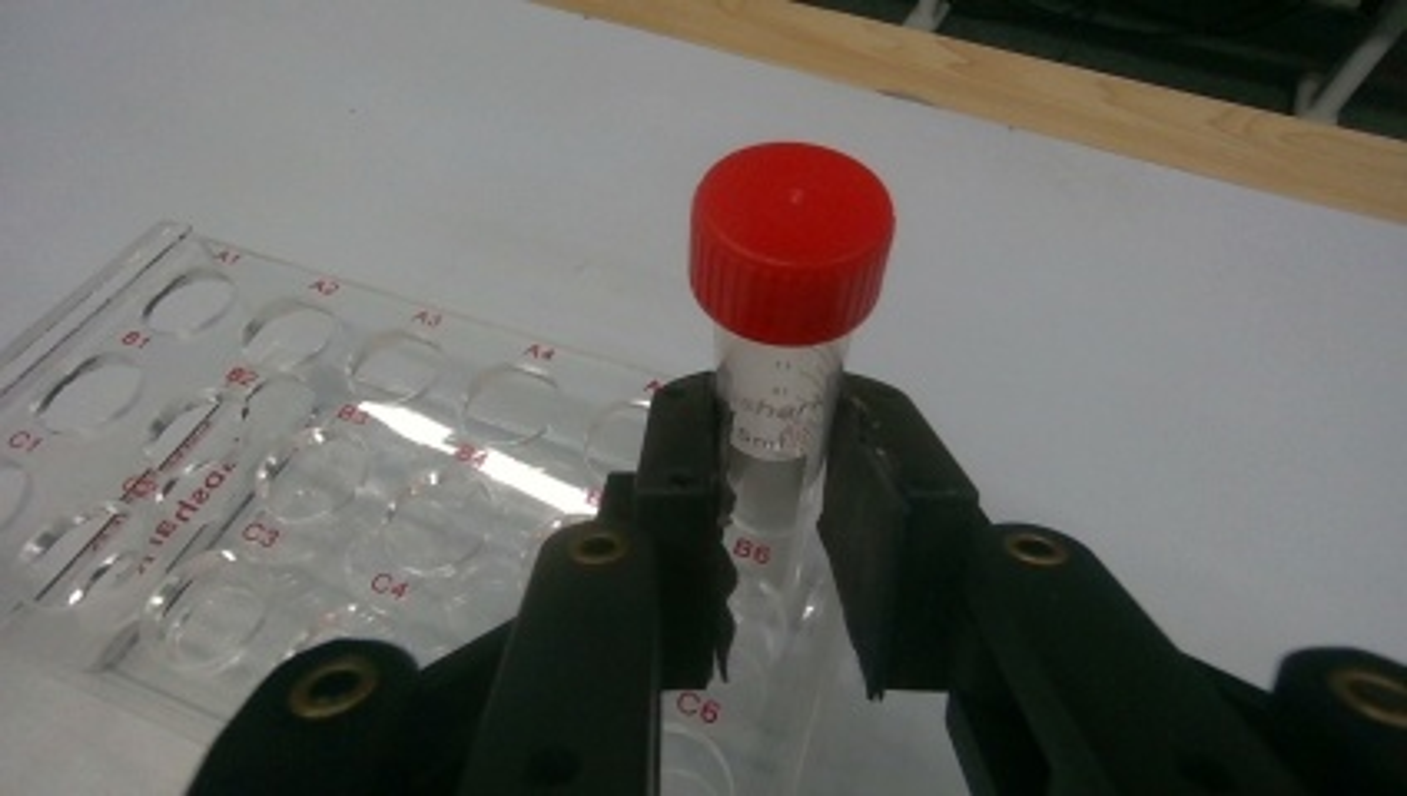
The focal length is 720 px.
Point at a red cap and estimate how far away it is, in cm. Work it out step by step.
Pixel: (794, 210)
Opposite edges: (791, 144), (791, 343)
Size in the image = 343 - 144 = 199 px
Actual size: about 1.7 cm
Distance from the camera = focal length * actual size / size in the image = 720 * 1.7 / 199 = 6.2 cm
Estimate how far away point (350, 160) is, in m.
0.279
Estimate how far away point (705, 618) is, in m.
0.077
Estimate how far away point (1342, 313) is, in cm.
23.5
